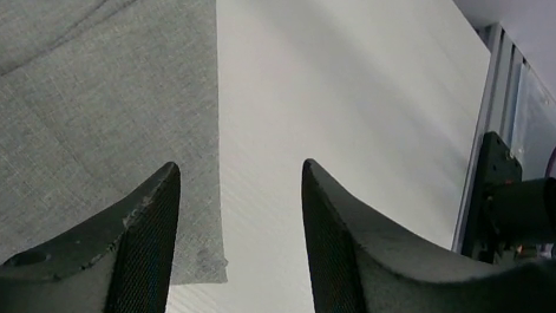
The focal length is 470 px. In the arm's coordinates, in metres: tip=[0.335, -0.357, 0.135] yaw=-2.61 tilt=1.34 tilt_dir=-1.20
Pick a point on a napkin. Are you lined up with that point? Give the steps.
Napkin: at (34, 64)
Where the gripper would land if lowered vertically: (105, 226)
Gap right in the picture ≈ -0.050 m
Gap up in the picture ≈ 0.078 m
Picture right, in the arm's axes = (cos(yaw), sin(yaw)) = (cos(-2.61), sin(-2.61)) = (-0.862, -0.507)
Picture up, in the arm's axes = (-sin(yaw), cos(yaw)) = (0.507, -0.862)
Move = gap right · picture right + gap up · picture up = -0.050 · (-0.862, -0.507) + 0.078 · (0.507, -0.862) = (0.083, -0.042) m
New position = tip + move = (0.335, -0.357) + (0.083, -0.042) = (0.418, -0.399) m
Length of the move = √(0.083² + (-0.042)²) = 0.093 m
Lined up (within 0.02 m)? 0.093 ≥ 0.02, so no
